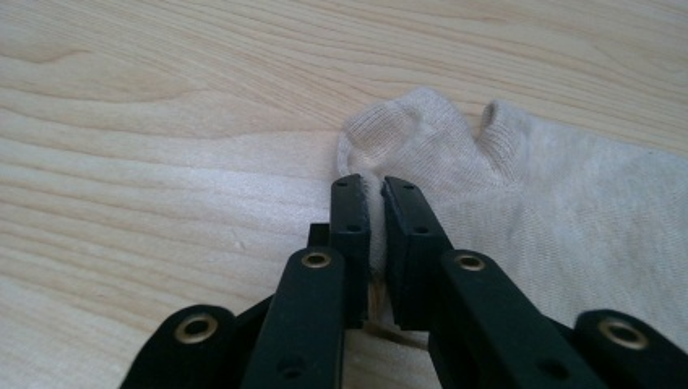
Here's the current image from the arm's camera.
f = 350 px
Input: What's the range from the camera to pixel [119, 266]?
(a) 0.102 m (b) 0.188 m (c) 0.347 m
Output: a
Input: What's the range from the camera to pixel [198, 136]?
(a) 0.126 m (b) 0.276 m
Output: a
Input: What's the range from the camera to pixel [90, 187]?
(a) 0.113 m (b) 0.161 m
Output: a
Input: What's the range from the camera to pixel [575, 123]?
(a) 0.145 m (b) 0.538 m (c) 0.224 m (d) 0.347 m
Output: a
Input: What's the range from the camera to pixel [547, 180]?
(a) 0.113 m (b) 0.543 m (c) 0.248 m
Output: a
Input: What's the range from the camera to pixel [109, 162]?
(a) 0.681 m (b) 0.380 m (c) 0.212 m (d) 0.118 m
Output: d
